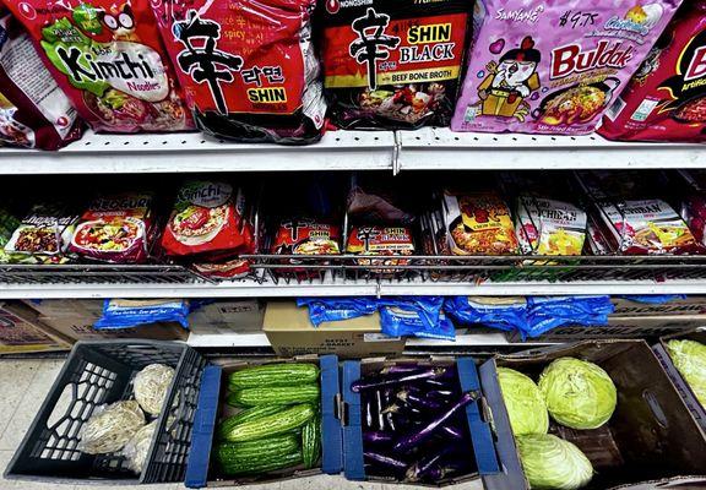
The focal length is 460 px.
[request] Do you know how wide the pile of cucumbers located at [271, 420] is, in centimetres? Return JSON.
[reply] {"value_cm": 24.6}
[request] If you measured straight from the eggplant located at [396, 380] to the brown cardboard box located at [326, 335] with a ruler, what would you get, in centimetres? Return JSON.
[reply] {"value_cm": 20.7}
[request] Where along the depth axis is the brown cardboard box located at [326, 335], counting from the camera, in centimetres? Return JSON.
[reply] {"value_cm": 101.1}
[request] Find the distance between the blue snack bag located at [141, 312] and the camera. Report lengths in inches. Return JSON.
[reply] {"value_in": 37.9}
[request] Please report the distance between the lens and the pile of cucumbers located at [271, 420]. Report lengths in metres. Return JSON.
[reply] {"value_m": 1.024}
